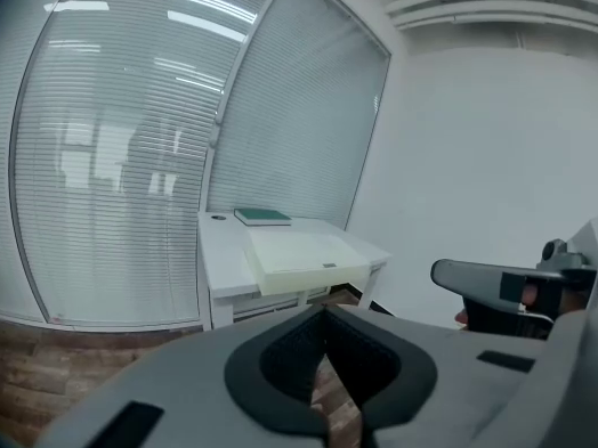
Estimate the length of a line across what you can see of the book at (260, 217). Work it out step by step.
Actual size ≈ 26.8 cm
Edge pixels: (236, 217), (289, 217)
Size in pixels = 289 − 236 = 53 px
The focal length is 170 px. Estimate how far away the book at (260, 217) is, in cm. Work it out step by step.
Distance from the camera = focal length × actual size ÷ size in pixels = 170 × 26.8 ÷ 53 = 86.0 cm
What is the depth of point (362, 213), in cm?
140.3
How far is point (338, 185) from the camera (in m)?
1.266
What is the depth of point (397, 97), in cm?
117.1
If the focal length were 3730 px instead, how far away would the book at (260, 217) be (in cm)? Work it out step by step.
Distance from the camera = focal length × actual size ÷ size in pixels = 3730 × 26.8 ÷ 53 = 1886.1 cm
